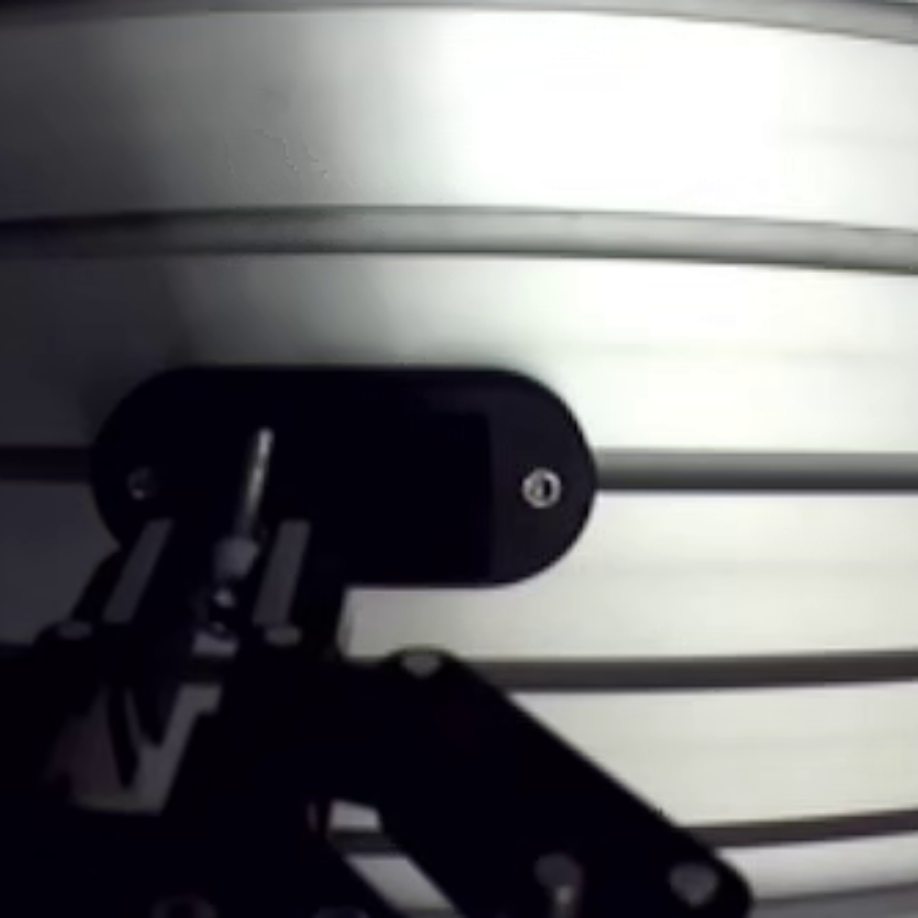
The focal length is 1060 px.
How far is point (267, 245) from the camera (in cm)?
21.2
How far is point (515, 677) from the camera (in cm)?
24.3
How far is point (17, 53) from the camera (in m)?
0.194
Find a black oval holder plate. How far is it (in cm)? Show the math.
Position in the image: (413, 443)
Edges: (92, 476), (595, 476)
Size in the image = 595 − 92 = 503 px
Physical size ≈ 10.3 cm
Depth = focal length × physical size ÷ size in the image = 1060 × 10.3 ÷ 503 = 21.7 cm
